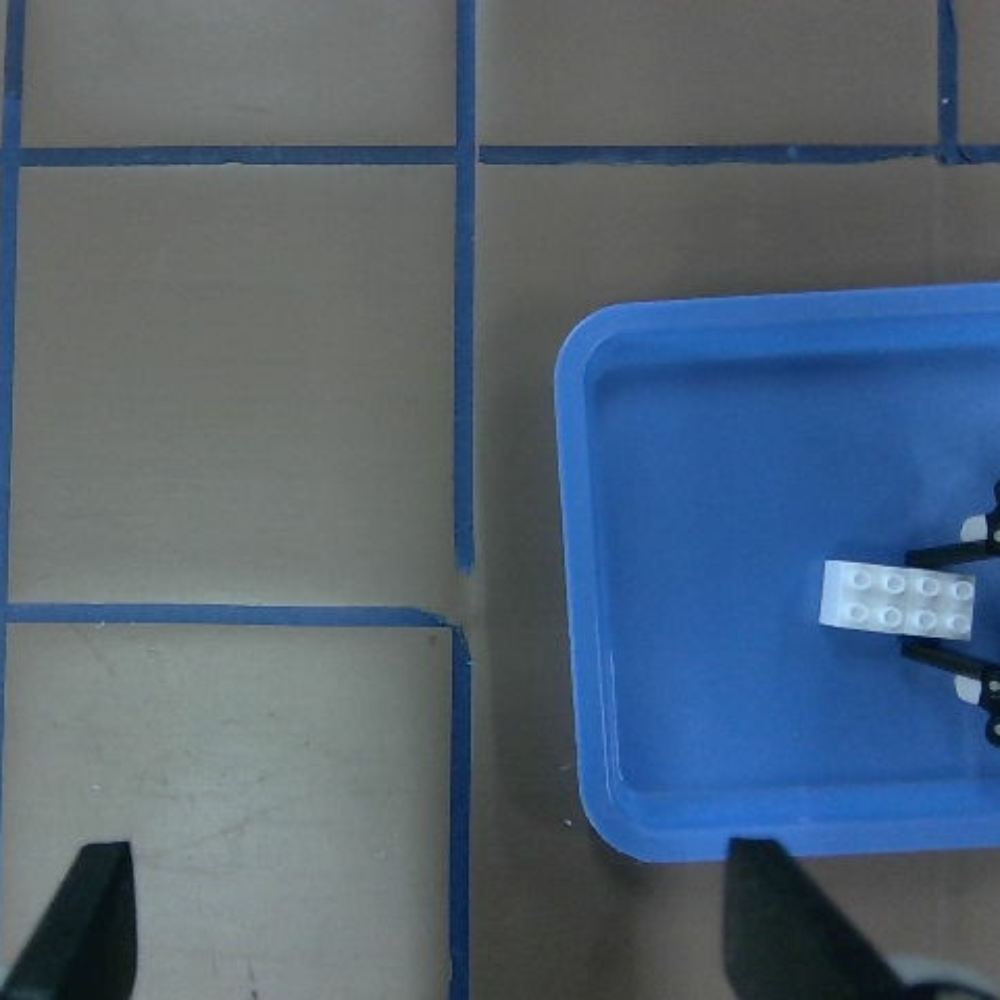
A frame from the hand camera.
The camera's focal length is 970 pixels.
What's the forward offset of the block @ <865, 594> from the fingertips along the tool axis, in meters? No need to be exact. 0.31 m
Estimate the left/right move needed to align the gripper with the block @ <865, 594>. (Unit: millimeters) right by 229 mm
